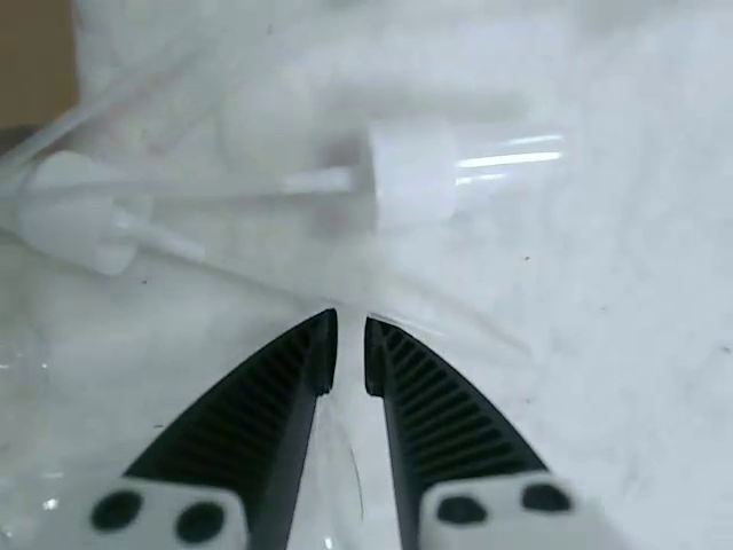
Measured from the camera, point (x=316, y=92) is 13.6 centimetres away.
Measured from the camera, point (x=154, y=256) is 14.1 centimetres away.
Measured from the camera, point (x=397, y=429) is 10.0 centimetres away.
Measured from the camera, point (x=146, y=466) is 8.5 centimetres away.
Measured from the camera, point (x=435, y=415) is 10.1 centimetres away.
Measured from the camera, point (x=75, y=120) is 12.9 centimetres away.
